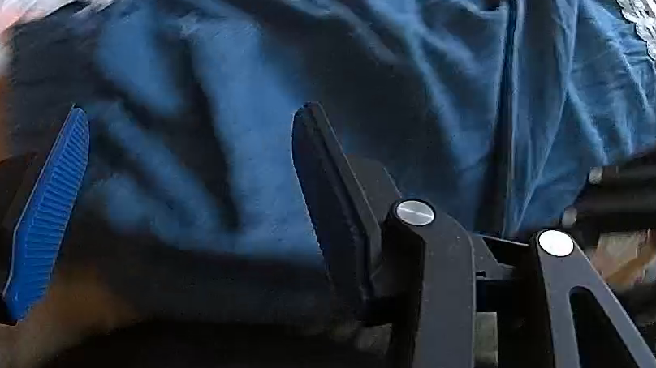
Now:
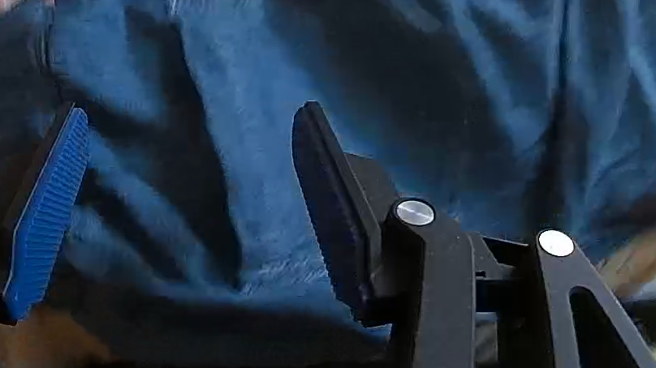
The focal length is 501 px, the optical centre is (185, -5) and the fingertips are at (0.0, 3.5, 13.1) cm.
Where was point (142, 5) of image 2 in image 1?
[162, 21]
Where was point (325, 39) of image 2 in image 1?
[306, 64]
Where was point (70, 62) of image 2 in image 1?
[108, 60]
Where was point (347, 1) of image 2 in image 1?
[325, 34]
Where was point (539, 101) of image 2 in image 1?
[483, 127]
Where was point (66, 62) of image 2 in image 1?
[106, 61]
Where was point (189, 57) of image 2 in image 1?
[197, 67]
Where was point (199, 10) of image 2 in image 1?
[210, 30]
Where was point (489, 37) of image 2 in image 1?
[441, 72]
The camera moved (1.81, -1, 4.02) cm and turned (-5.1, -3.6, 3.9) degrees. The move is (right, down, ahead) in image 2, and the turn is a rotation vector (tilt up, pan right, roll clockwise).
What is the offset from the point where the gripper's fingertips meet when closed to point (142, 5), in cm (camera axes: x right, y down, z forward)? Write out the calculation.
Match in image 1: (162, 21)
Lens distortion: small
With the camera's turn undone = (162, 21) rotated by (5.1, 3.6, -3.9) degrees = (194, -23)
Shift in x = 194 − 142 = 52 px
Pixels from centre = 194 − 185 = 9 px
Depth = (focal length × move right − pixels from centre × move ahead) ÷ shift = (501 × 1.81 − 9 × 4.02) ÷ 52 = (906.81 − 36.18) ÷ 52 = 870.63 ÷ 52 = 16.7 cm
Right of the camera = (x − centre x) × depth ÷ focal length = (142 − 185) × 16.7 ÷ 501 = -1.4 cm
Down from the camera = (y − centre y) × depth ÷ focal length = (5 − (-5)) × 16.7 ÷ 501 = 0.3 cm
Offset = (right, down, depth) − fingertips = (-1.4, 0.3, 16.7) − (0.0, 3.5, 13.1) = (-1.4, -3.2, 3.6) cm
Between the fingers? no
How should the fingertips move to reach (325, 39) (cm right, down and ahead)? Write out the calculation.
Match in image 1: (306, 64)
Lens distortion: small
With the camera's turn undone = (306, 64) rotated by (5.1, 3.6, -3.9) degrees = (342, 10)
Shift in y = 10 − 39 = -29 px
Pixels from centre = 10 − (-5) = 15 px
Depth = (focal length × move down − pixels from centre × move ahead) ÷ shift = (501 × (-1) − 15 × 4.02) ÷ (-29) = (-501 − 60.3) ÷ (-29) = -561.3 ÷ (-29) = 19.4 cm
Right of the camera = (x − centre x) × depth ÷ focal length = (325 − 185) × 19.4 ÷ 501 = 5.4 cm
Down from the camera = (y − centre y) × depth ÷ focal length = (39 − (-5)) × 19.4 ÷ 501 = 1.7 cm
Offset = (right, down, depth) − fingertips = (5.4, 1.7, 19.4) − (0.0, 3.5, 13.1) = (5.4, -1.8, 6.3) cm
Between the fingers? no
